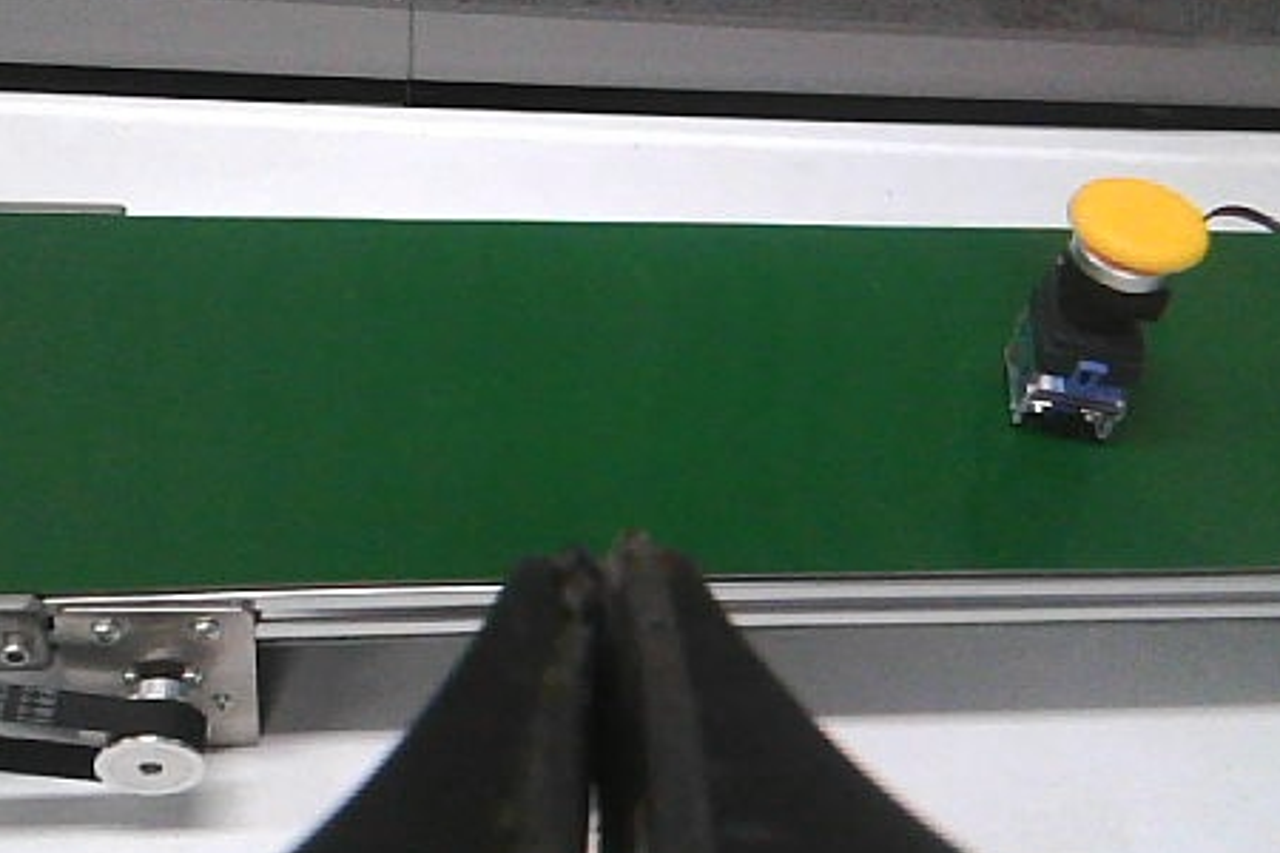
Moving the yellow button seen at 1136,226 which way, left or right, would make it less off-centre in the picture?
Left
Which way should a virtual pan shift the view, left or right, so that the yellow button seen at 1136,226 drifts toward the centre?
Right
